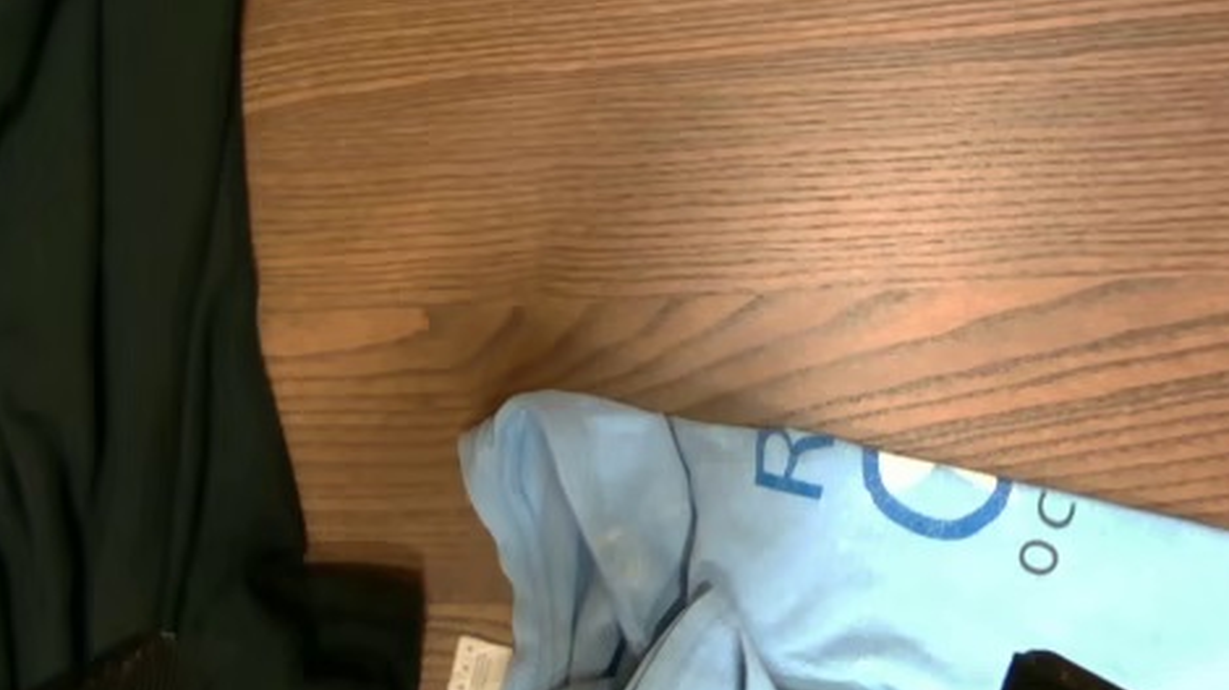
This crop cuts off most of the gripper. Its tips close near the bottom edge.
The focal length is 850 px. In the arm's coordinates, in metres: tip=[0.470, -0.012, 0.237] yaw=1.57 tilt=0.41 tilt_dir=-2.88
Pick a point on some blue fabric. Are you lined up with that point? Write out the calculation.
Blue fabric: pixel (791, 586)
Spot straight below the gripper: (662, 429)
Error right in the image ≈ 0.051 m
Error up in the image ≈ -0.061 m
Image right, in the arm's axes = (cos(yaw), sin(yaw)) = (cos(1.57), sin(1.57)) = (0.001, 1.000)
Image up, in the arm's axes = (-sin(yaw), cos(yaw)) = (-1.000, 0.001)
Move = error right · image right + error up · image up = 0.051 · (0.001, 1.000) + (-0.061) · (-1.000, 0.001) = (0.061, 0.051) m
Goal = tip + move = (0.470, -0.012) + (0.061, 0.051) = (0.531, 0.039) m
Distance to move = √(0.061² + 0.051²) = 0.080 m
Lined up (within 0.02 m)? 0.080 ≥ 0.02, so no
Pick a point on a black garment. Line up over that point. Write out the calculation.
Black garment: pixel (53, 474)
Spot straight below the gripper: (662, 429)
Error right in the image ≈ -0.252 m
Error up in the image ≈ -0.024 m
Image right, in the arm's axes = (cos(yaw), sin(yaw)) = (cos(1.57), sin(1.57)) = (0.001, 1.000)
Image up, in the arm's axes = (-sin(yaw), cos(yaw)) = (-1.000, 0.001)
Move = error right · image right + error up · image up = -0.252 · (0.001, 1.000) + (-0.024) · (-1.000, 0.001) = (0.024, -0.252) m
Goal = tip + move = (0.470, -0.012) + (0.024, -0.252) = (0.494, -0.264) m
Distance to move = √(0.024² + (-0.252)²) = 0.253 m
Lined up already (within 0.02 m)? 0.253 ≥ 0.02, so no
